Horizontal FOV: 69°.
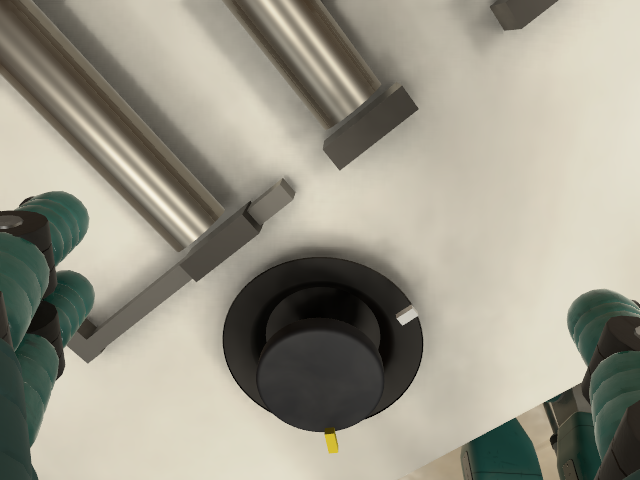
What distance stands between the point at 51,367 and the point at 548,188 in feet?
1.227

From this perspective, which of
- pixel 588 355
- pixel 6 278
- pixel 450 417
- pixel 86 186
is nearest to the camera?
pixel 6 278

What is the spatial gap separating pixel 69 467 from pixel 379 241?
1.418ft

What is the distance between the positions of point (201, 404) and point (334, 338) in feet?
0.664

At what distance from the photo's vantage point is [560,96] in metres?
0.350

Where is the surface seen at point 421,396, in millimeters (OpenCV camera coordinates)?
(100, 155, 462)

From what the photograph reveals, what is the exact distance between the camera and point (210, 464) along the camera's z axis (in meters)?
0.510

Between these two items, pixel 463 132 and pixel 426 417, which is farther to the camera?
pixel 426 417

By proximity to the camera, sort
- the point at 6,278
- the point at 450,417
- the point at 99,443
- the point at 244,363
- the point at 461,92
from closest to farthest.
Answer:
the point at 6,278 → the point at 461,92 → the point at 244,363 → the point at 450,417 → the point at 99,443

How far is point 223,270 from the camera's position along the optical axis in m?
0.418

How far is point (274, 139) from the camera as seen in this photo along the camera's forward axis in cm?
37.2

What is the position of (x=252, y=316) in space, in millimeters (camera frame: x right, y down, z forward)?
(-60, 68, 414)

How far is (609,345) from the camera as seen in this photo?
10.2cm

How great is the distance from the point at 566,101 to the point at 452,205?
0.370 ft

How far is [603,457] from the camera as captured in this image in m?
0.086

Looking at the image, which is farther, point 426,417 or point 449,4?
point 426,417

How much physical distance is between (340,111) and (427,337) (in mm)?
235

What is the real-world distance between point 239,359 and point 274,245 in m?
0.113

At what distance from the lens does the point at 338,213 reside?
0.393m

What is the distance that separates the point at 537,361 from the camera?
0.441m

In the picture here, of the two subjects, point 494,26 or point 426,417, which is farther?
point 426,417

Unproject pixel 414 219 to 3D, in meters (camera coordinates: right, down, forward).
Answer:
(0.079, -0.017, 0.392)

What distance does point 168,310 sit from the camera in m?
0.437
